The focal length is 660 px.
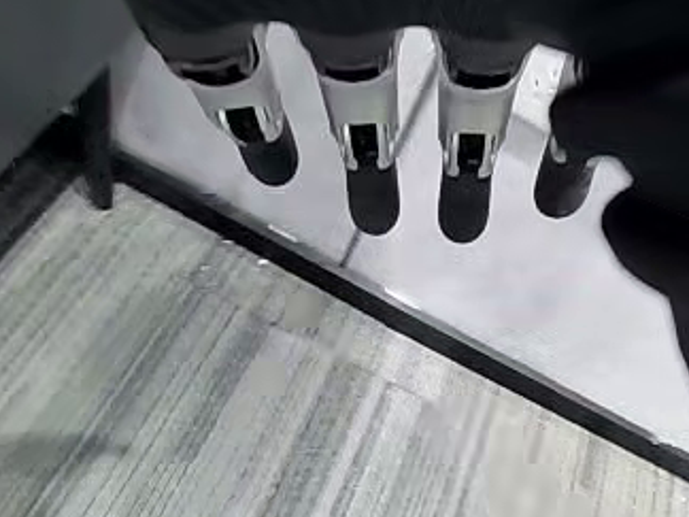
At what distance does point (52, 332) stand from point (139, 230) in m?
0.144

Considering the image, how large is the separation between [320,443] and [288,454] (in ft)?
0.116

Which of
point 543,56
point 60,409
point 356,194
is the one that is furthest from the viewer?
point 60,409

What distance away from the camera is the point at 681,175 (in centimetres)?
6.0

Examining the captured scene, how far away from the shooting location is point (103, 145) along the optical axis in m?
0.683

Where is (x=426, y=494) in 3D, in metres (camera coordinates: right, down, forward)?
(0.085, 0.253, 0.675)

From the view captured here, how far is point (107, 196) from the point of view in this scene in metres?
0.738

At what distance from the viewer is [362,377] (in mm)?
735

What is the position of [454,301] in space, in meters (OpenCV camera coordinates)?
(0.118, 0.047, 0.703)

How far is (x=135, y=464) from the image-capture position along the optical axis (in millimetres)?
615

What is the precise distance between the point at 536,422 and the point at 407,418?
6.97 inches

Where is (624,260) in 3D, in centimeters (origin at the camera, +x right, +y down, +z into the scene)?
(3.3, 0.0, 7.5)

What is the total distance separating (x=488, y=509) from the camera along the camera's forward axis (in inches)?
26.98

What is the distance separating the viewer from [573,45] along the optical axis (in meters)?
0.063

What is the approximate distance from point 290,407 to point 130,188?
30.1 centimetres

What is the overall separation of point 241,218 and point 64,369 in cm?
23.6

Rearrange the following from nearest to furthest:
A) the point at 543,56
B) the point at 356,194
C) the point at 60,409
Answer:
the point at 356,194
the point at 543,56
the point at 60,409

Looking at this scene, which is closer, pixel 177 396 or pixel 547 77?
pixel 547 77

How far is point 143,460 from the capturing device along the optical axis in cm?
61.8

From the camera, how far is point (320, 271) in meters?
0.762

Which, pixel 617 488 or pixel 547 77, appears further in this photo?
pixel 617 488

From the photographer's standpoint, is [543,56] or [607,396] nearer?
[543,56]

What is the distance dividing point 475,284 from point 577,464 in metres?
0.284
